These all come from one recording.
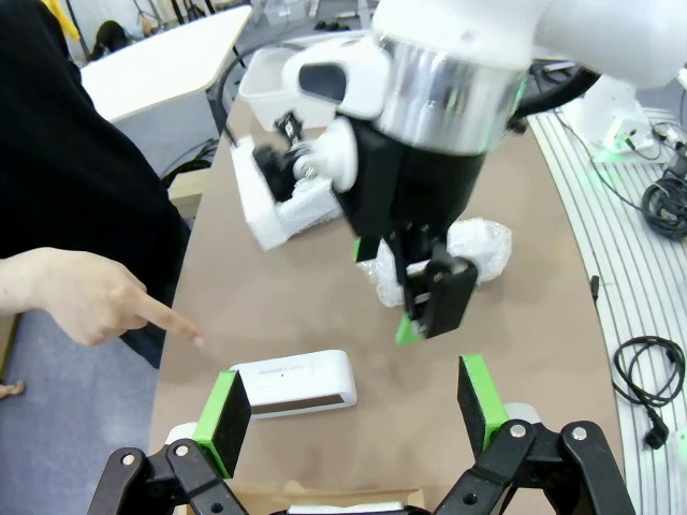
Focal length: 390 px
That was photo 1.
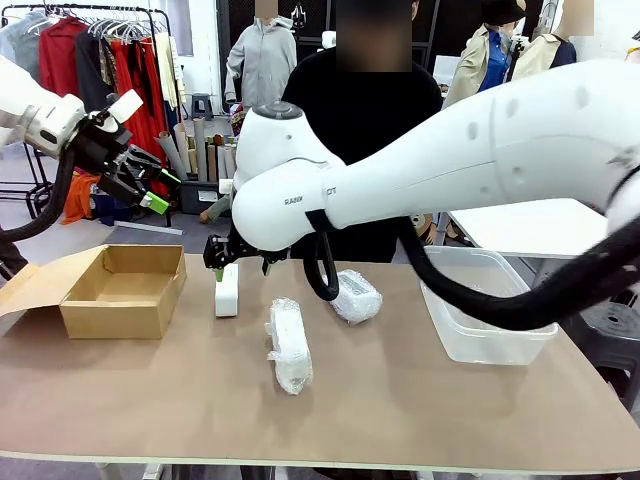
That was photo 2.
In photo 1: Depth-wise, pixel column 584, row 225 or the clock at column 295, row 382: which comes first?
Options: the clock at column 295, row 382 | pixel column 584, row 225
the clock at column 295, row 382
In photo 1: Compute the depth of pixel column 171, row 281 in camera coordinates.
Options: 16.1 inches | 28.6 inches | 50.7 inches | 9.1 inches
28.6 inches
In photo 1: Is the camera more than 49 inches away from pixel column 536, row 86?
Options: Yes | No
Yes
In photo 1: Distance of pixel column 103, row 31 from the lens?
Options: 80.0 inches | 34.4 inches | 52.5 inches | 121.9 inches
121.9 inches
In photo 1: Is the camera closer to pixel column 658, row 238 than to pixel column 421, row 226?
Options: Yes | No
No
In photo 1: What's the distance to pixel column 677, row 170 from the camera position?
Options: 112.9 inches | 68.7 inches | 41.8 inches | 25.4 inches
25.4 inches
